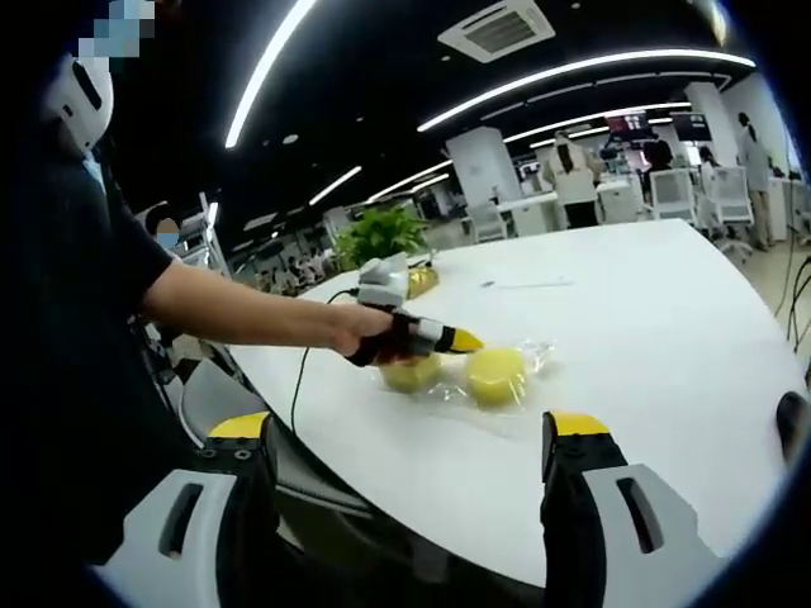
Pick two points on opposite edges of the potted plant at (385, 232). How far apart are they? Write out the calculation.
Real size ≈ 36.0 cm
Edge pixels: (336, 245), (423, 223)
Size in the image = √((423 - 336)² + (245 - 223)²) = 90 px
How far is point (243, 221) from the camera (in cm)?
465.3
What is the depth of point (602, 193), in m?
2.17
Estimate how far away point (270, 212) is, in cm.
484.1
